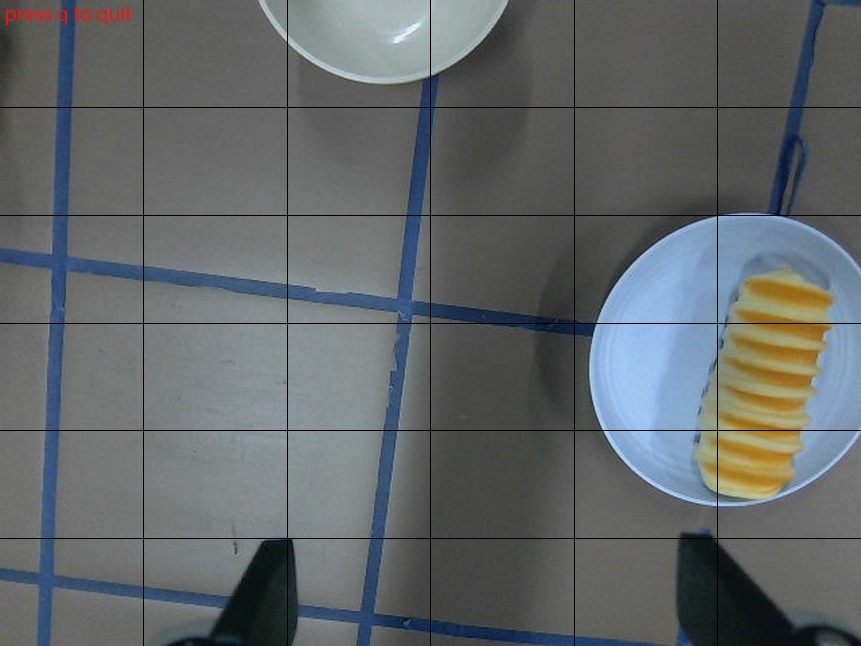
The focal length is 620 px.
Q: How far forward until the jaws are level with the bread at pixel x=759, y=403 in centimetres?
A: Approximately 24.1 cm.
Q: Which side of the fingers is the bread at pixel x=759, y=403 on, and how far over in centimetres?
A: 19.5 cm right.
